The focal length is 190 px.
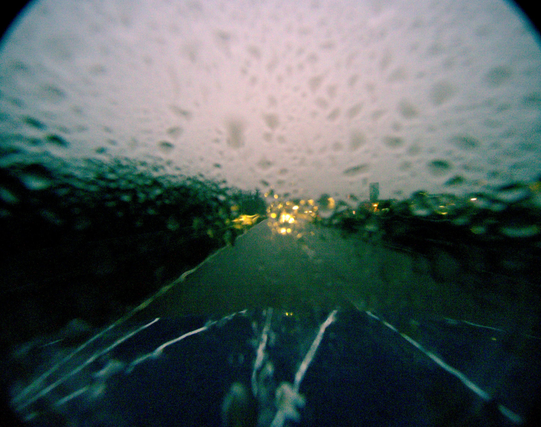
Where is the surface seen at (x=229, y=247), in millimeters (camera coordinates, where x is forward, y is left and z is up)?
(10065, 2227, -1667)

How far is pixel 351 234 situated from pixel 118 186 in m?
55.7

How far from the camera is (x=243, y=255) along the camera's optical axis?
25.4 feet

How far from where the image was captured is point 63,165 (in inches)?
2262

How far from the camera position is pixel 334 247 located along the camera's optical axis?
30.0 ft

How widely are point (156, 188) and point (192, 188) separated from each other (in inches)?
459

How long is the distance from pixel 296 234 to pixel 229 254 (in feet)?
25.0

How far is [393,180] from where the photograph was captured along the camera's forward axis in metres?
2.68

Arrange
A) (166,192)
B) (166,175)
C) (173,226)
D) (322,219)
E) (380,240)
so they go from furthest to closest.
1. (166,175)
2. (166,192)
3. (173,226)
4. (322,219)
5. (380,240)

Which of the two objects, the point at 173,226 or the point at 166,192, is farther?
the point at 166,192

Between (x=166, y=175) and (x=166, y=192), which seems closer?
(x=166, y=192)

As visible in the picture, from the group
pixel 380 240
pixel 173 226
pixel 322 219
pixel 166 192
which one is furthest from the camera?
pixel 166 192

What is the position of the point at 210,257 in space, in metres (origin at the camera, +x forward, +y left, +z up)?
(7.67, 2.46, -1.70)

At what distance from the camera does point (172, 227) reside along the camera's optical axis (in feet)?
130

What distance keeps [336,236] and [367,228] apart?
1.96 meters

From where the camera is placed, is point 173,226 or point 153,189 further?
point 153,189

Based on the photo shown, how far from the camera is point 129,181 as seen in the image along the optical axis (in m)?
56.9

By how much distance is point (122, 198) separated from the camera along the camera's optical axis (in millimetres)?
50593

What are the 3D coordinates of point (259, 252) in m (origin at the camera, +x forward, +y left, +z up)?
(8.43, 0.52, -1.63)

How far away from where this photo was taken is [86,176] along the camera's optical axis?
6042cm

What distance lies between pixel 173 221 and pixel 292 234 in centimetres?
4968

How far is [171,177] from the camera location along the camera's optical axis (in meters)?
56.2

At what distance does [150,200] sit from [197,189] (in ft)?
61.9
